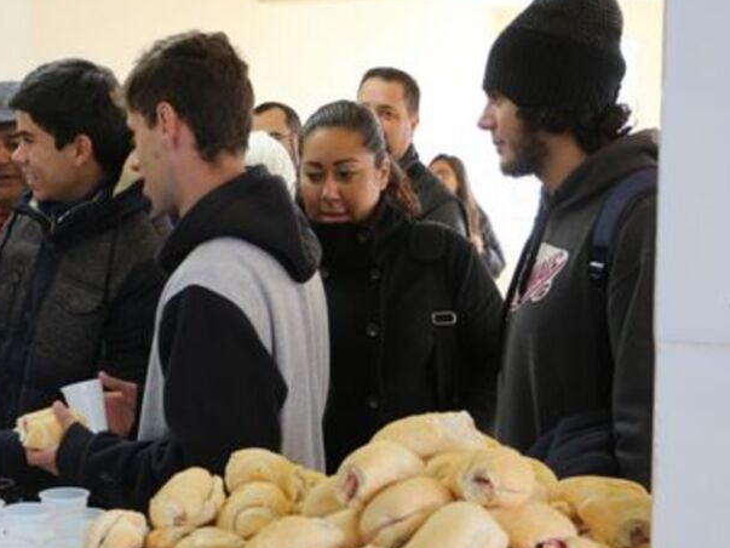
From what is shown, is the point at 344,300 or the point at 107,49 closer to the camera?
the point at 344,300

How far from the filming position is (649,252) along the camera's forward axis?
5.42ft

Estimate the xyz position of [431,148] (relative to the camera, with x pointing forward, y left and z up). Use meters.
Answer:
(9.88, -0.48, 0.91)

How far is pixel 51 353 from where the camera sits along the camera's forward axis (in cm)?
218

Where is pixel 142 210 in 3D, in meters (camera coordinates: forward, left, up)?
(2.25, 0.38, 0.11)

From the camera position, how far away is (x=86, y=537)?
1163 mm

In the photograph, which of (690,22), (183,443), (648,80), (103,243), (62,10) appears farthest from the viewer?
(648,80)

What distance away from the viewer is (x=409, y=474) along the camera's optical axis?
3.62 ft

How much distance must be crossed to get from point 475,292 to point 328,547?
150 centimetres

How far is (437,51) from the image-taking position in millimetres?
9771

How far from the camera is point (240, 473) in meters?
1.24

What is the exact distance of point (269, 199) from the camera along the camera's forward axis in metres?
1.87

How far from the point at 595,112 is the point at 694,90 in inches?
39.3

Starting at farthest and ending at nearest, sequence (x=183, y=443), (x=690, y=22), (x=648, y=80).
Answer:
1. (x=648, y=80)
2. (x=183, y=443)
3. (x=690, y=22)

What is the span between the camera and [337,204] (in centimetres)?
256

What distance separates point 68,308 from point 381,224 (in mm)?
655

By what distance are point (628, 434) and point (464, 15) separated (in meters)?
8.95

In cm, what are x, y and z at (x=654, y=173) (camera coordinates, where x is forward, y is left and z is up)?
(184, -39, 13)

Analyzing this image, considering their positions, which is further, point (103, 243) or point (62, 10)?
point (62, 10)

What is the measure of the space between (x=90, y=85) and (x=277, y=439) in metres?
0.90

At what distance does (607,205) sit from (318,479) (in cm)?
73

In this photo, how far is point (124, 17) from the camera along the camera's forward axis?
240 inches

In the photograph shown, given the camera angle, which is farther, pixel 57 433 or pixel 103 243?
pixel 103 243
